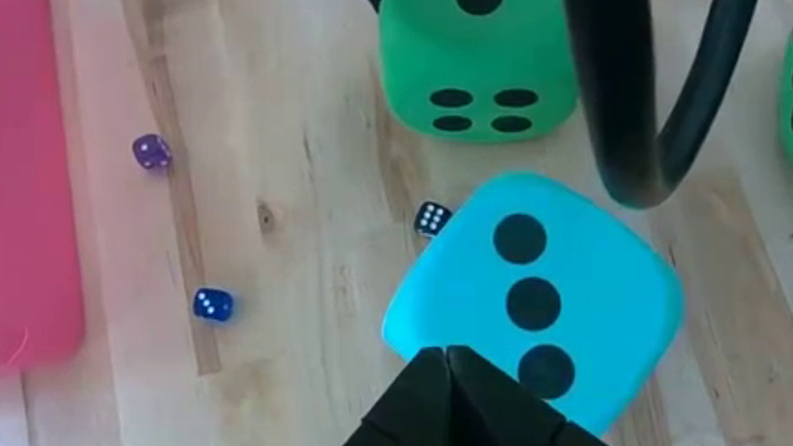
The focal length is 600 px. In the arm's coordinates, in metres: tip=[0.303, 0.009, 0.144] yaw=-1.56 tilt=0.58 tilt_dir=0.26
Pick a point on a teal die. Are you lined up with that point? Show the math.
Teal die: at (536, 303)
Spot straight below the gripper: (476, 383)
Offset right in the picture ≈ 0.022 m
Offset up in the picture ≈ 0.023 m
Picture right, in the arm's axes = (cos(yaw), sin(yaw)) = (cos(-1.56), sin(-1.56)) = (0.011, -1.000)
Picture up, in the arm's axes = (-sin(yaw), cos(yaw)) = (1.000, 0.011)
Move = offset right × picture right + offset up × picture up = 0.022 × (0.011, -1.000) + 0.023 × (1.000, 0.011) = (0.023, -0.022) m
Goal = tip + move = (0.303, 0.009) + (0.023, -0.022) = (0.326, -0.013) m
Length of the move = √(0.023² + (-0.022)²) = 0.032 m
Lined up (within 0.02 m)? 0.032 ≥ 0.02, so no
